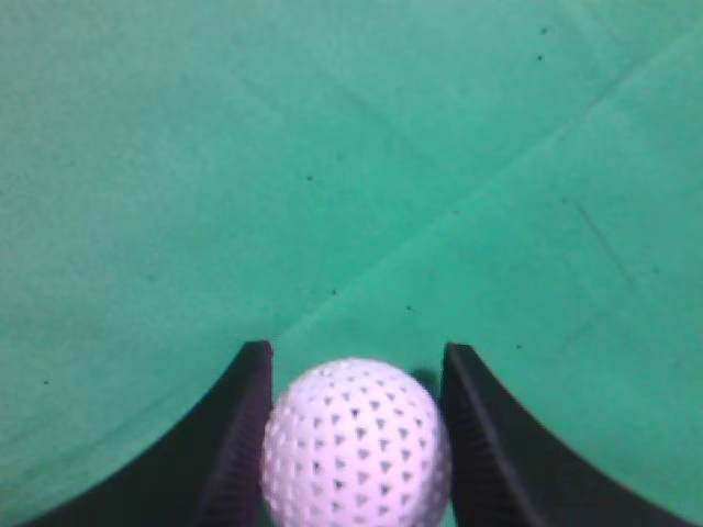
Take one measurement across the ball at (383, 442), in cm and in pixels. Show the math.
True span: about 3.4 cm
Edges: (264, 442), (448, 442)
Span in the image = 448 - 264 = 184 px
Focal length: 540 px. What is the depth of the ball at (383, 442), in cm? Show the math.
Depth = focal length * true span / span in the image = 540 * 3.4 / 184 = 10.0 cm
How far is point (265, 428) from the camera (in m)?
0.103
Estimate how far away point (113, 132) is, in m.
0.122
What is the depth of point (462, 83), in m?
0.132
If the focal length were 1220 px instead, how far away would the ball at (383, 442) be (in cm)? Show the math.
Depth = focal length * true span / span in the image = 1220 * 3.4 / 184 = 22.5 cm
